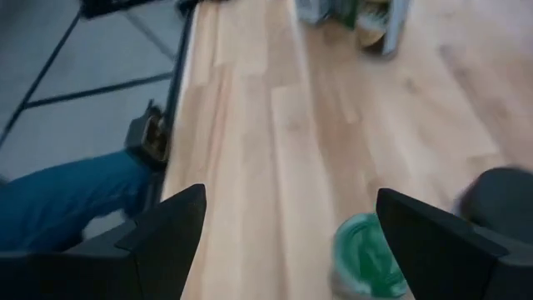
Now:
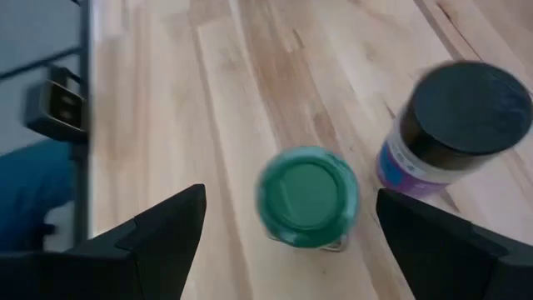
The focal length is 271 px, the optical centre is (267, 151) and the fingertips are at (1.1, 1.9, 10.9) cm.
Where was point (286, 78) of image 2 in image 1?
[345, 145]
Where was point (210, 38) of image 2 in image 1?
[281, 100]
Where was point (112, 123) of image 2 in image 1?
[187, 156]
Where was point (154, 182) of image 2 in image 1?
[216, 213]
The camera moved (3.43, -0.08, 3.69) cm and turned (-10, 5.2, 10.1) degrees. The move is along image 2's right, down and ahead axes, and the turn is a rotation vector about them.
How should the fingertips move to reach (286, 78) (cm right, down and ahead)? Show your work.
In image 1: (345, 145)
Lens distortion: small
Corrected for the turn = (345, 145) rotated by (10, -5.2, -10.1) degrees = (314, 86)
Shift in x = 314 - 286 = 28 px
Pixels from centre = 314 - 267 = 47 px
Depth = (focal length * move right - pixels from centre * move ahead) / shift = (271 * 3.43 - 47 * 3.69) / 28 = (929.53 - 173.43) / 28 = 756.1 / 28 = 27.0 cm
Right of the camera = (x - centre x) * depth / focal length = (286 - 267) * 27.0 / 271 = 1.9 cm
Down from the camera = (y - centre y) * depth / focal length = (78 - 151) * 27.0 / 271 = -7.3 cm
Offset = (right, down, depth) - fingertips = (1.9, -7.3, 27.0) - (1.1, 1.9, 10.9) = (0.8, -9.2, 16.1) cm
Would the fingertips close on that exact spot? no
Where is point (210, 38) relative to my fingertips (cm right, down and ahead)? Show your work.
In image 1: (281, 100)
Lens distortion: small
Corrected for the turn = (281, 100) rotated by (10, -5.2, -10.1) degrees = (243, 49)
Shift in x = 243 - 210 = 33 px
Pixels from centre = 243 - 267 = -24 px
Depth = (focal length * move right - pixels from centre * move ahead) / shift = (271 * 3.43 - (-24) * 3.69) / 33 = (929.53 - (-88.56)) / 33 = 1018.09 / 33 = 30.9 cm
Right of the camera = (x - centre x) * depth / focal length = (210 - 267) * 30.9 / 271 = -6.5 cm
Down from the camera = (y - centre y) * depth / focal length = (38 - 151) * 30.9 / 271 = -12.9 cm
Offset = (right, down, depth) - fingertips = (-6.5, -12.9, 30.9) - (1.1, 1.9, 10.9) = (-7.6, -14.8, 20.0) cm
Would the fingertips close on that exact spot? no
